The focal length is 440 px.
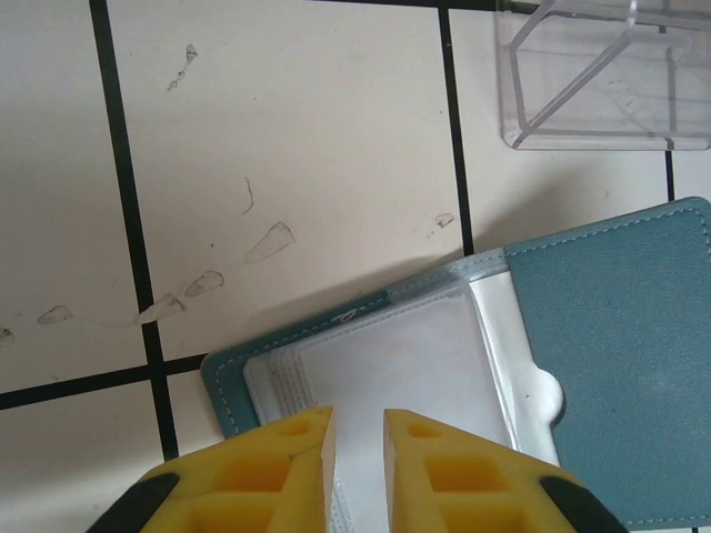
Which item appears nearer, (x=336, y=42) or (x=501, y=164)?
(x=336, y=42)

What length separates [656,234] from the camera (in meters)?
0.13

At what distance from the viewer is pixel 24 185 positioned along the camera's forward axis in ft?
0.34

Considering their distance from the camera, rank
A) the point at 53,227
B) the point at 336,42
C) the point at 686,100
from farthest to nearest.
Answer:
the point at 686,100
the point at 336,42
the point at 53,227

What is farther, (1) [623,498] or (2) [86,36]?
(1) [623,498]

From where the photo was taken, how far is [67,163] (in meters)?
0.11

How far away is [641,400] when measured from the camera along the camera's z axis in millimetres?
138

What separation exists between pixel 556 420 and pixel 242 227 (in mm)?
119

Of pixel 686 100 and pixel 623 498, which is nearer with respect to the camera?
pixel 623 498

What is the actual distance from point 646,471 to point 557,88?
13.3cm

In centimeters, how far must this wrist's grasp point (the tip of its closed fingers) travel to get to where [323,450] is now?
2.2

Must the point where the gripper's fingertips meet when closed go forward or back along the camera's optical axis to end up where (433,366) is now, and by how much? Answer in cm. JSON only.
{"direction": "forward", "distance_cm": 3.8}

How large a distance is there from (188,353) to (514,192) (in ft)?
0.39

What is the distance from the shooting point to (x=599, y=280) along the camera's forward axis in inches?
5.25

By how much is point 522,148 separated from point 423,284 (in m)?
0.06

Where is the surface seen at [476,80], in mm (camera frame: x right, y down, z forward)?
(41, -63, 146)

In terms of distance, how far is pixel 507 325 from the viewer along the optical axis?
14.2cm

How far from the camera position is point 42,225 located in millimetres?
107

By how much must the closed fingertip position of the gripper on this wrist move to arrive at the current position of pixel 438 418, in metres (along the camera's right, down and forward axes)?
(0.025, 0.011, 0.040)

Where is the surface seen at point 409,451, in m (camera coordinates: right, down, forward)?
(0.009, 0.029, 0.071)

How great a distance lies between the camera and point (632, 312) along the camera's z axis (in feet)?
0.44

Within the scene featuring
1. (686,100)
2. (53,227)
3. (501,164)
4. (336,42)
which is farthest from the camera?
(686,100)

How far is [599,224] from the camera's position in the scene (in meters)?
0.13

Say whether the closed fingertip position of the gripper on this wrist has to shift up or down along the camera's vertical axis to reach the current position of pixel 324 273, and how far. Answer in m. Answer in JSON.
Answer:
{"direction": "up", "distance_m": 0.033}

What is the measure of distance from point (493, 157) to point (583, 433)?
0.10 m

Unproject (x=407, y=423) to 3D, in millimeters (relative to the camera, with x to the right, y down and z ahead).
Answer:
(10, 29, 81)

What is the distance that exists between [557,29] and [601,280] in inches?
3.59
